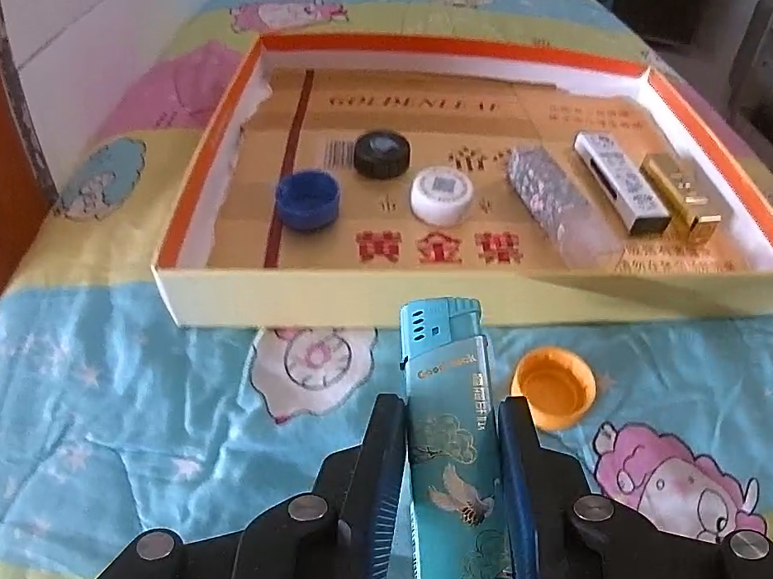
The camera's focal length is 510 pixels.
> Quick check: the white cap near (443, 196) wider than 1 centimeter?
Yes
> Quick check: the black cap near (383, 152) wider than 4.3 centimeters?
No
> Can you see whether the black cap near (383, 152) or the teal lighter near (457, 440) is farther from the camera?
The black cap
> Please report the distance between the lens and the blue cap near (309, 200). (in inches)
8.9 inches
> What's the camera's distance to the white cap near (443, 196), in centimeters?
23.6 centimeters
